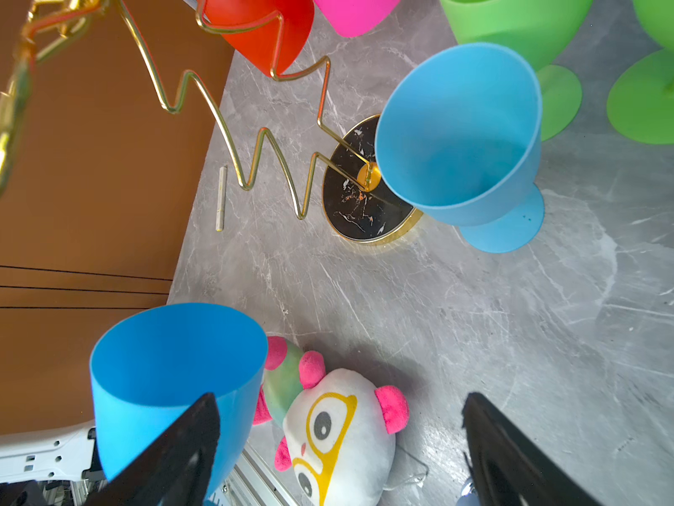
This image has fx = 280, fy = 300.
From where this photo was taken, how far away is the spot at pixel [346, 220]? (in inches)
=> approximately 14.2 inches
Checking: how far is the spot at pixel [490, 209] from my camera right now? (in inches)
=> approximately 5.8 inches
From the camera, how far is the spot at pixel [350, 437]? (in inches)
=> approximately 10.2 inches
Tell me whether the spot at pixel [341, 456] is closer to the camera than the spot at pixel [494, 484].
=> no
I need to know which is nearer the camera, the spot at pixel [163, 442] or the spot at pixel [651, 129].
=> the spot at pixel [163, 442]
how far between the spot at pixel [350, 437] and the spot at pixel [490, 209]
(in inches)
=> approximately 8.6 inches
